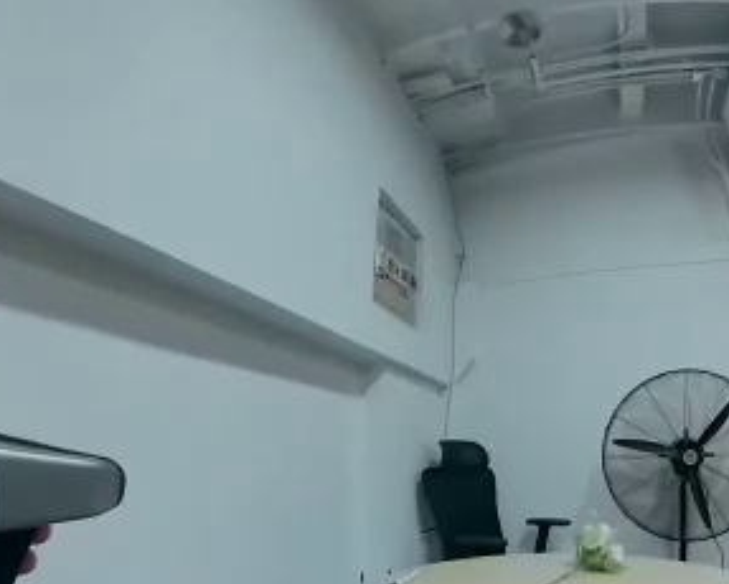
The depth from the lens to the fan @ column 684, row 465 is 115.8 cm.
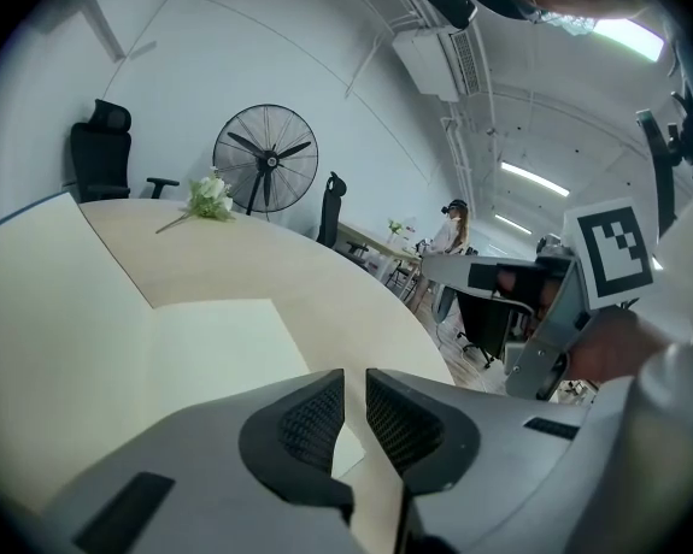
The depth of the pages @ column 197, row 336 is 15.7 cm.
